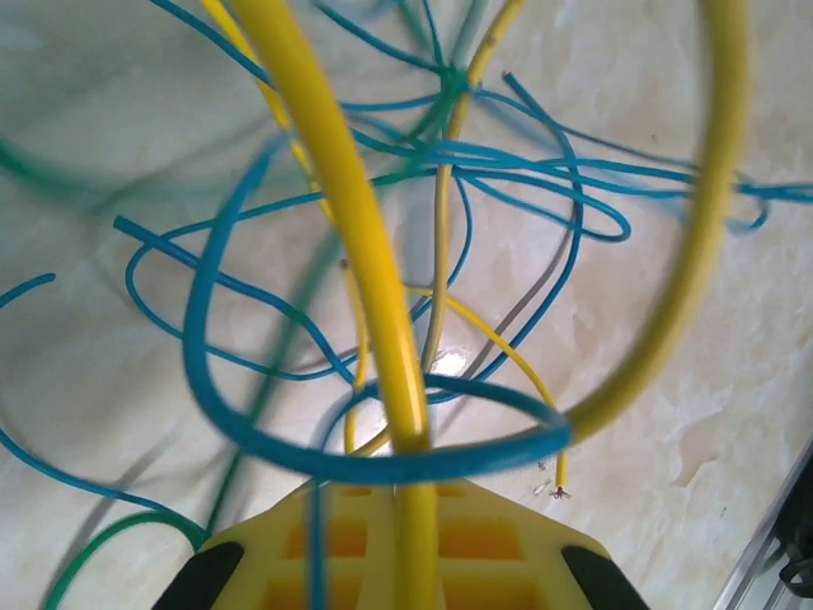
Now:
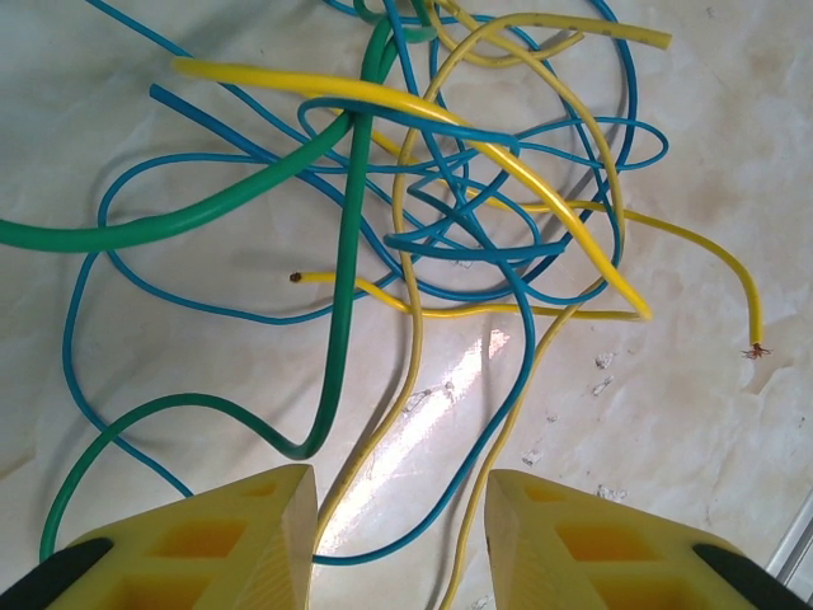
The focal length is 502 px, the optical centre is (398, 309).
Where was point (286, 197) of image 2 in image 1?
[247, 315]
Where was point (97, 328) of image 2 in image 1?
[45, 448]
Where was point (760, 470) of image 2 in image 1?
[685, 558]
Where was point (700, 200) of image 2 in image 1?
[640, 309]
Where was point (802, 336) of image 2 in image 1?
[726, 431]
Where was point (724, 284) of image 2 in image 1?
[659, 386]
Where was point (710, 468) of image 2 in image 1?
[640, 558]
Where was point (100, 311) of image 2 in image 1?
[50, 431]
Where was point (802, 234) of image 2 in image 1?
[729, 338]
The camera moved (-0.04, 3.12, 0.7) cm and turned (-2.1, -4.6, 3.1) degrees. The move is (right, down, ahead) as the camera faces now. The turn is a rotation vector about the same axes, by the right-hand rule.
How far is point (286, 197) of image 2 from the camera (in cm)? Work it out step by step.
Same point in image 1: (247, 315)
Lens distortion: small
Corrected for the turn = (247, 315) rotated by (2.1, 4.6, -3.1) degrees = (290, 304)
Disparity in y = 304 - 197 = 107 px
Pixels from centre = 304 - 309 = -5 px
Depth = (focal length · move down - pixels from centre · move ahead) / disparity = (502 · 3.12 - (-5) · 0.7) / 107 = (1566.24 - (-3.5)) / 107 = 1569.74 / 107 = 14.7 cm
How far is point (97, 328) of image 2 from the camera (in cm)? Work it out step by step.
Same point in image 1: (45, 448)
Lens distortion: small
Corrected for the turn = (45, 448) rotated by (2.1, 4.6, -3.1) degrees = (112, 439)
Disparity in y = 439 - 328 = 111 px
Pixels from centre = 439 - 309 = 130 px
Depth = (focal length · move down - pixels from centre · move ahead) / disparity = (502 · 3.12 - 130 · 0.7) / 111 = (1566.24 - 91) / 111 = 1475.24 / 111 = 13.3 cm
